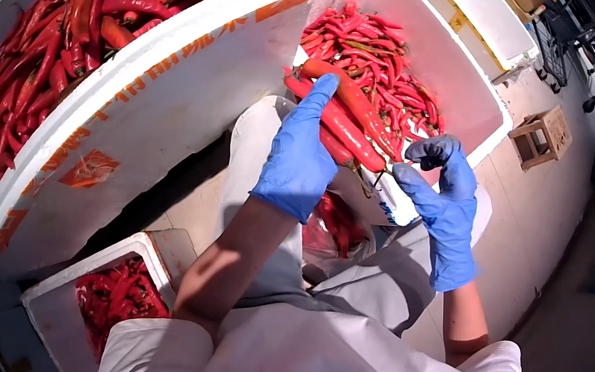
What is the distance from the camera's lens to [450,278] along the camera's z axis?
235 mm

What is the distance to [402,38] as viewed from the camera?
2.133ft

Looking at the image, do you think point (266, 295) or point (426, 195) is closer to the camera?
point (426, 195)

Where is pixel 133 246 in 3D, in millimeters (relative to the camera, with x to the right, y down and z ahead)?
(-343, 128, 471)

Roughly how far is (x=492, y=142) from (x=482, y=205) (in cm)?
19.2

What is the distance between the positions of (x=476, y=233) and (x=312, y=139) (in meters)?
0.35

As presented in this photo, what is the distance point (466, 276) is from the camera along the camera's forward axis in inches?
9.29

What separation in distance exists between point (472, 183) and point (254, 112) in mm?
313

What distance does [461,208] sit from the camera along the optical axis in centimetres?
20.8

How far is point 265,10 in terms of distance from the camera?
19.9 centimetres

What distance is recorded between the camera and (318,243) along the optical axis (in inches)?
26.57

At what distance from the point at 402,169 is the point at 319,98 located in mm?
101

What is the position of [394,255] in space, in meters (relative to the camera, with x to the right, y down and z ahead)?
(0.167, 0.123, 0.434)

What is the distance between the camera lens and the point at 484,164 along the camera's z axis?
88.8 centimetres

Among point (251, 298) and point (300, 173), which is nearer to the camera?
point (300, 173)

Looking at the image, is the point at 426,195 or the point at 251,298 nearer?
the point at 426,195

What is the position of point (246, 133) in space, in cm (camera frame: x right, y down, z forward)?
(-7.7, -7.9, 39.2)

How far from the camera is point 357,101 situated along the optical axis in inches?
9.70

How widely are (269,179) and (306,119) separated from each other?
0.06 meters

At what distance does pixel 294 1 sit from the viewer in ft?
0.67

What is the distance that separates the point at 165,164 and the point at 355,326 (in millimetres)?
372
